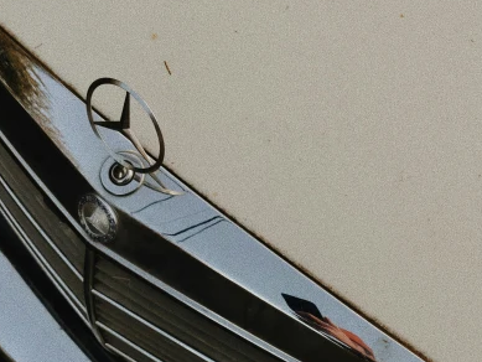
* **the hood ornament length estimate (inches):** 3.9
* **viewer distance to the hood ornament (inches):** 45.5
